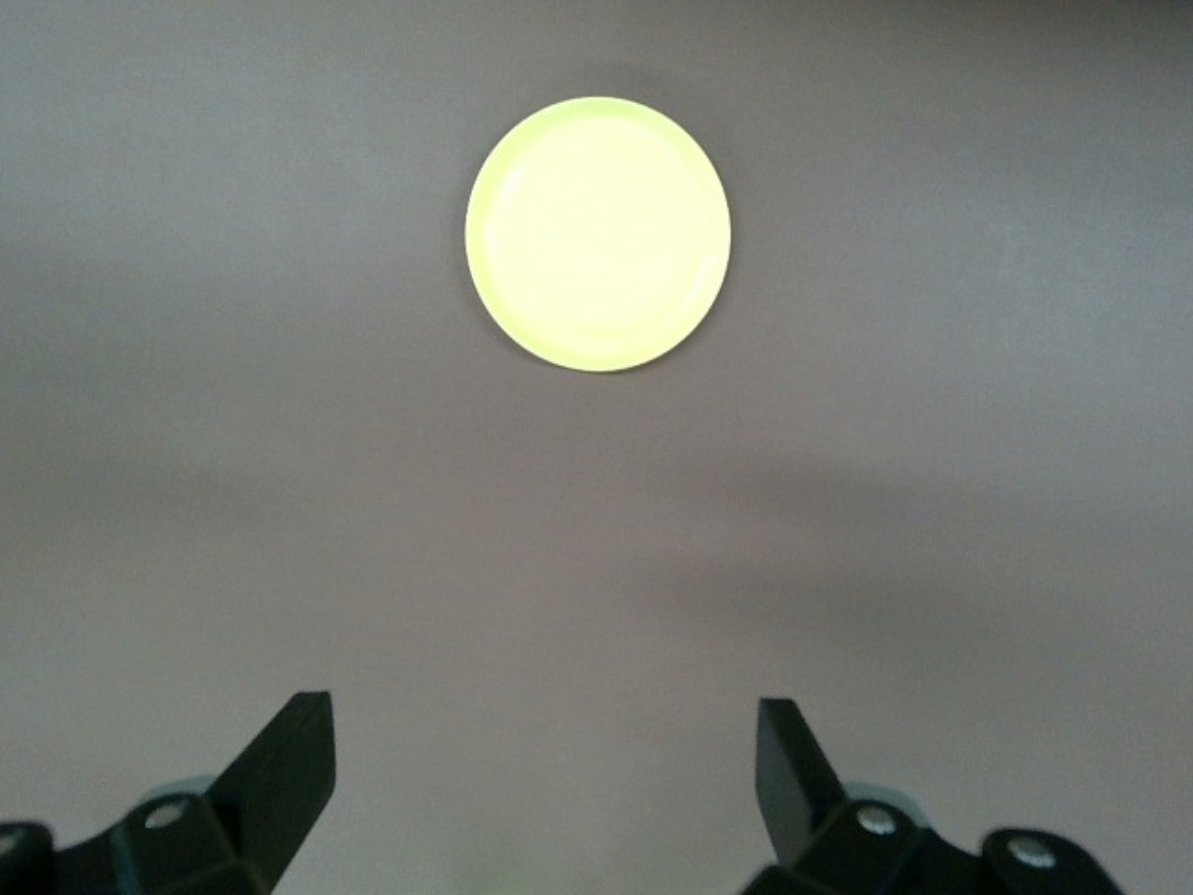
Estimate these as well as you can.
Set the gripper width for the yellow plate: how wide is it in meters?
0.185 m
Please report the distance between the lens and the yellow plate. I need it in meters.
0.511 m
